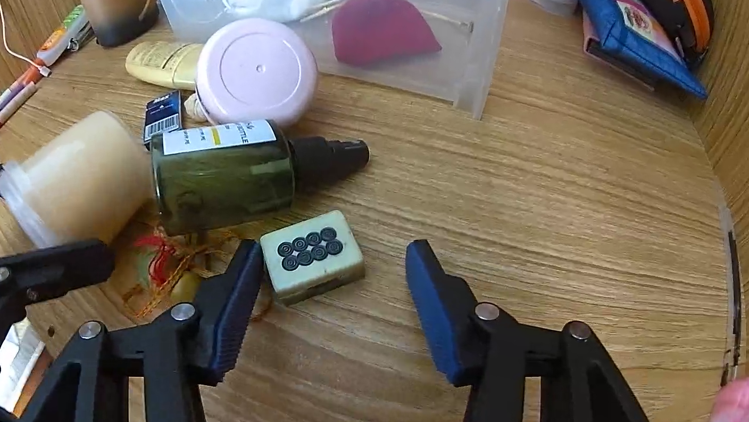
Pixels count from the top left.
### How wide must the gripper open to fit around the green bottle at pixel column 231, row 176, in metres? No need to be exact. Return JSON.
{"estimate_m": 0.04}

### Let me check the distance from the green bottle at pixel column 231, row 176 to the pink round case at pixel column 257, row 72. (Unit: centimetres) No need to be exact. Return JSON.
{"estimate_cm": 6}

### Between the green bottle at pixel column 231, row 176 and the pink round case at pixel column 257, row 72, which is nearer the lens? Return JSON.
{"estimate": "green bottle"}

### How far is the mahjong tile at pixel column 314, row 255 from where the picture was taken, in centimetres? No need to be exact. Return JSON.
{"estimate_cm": 11}

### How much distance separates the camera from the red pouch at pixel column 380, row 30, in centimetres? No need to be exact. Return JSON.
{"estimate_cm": 16}

